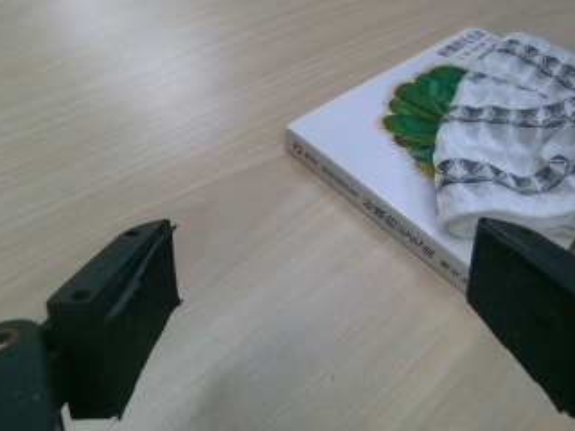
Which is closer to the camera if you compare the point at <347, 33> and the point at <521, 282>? The point at <521, 282>
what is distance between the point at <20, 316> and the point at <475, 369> About 17.3 centimetres
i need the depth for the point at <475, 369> About 14.5 centimetres
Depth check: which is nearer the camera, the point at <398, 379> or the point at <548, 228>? The point at <398, 379>
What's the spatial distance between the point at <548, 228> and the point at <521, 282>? About 11.2 centimetres
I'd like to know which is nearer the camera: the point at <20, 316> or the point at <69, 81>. The point at <20, 316>
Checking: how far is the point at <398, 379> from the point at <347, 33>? About 23.6 centimetres
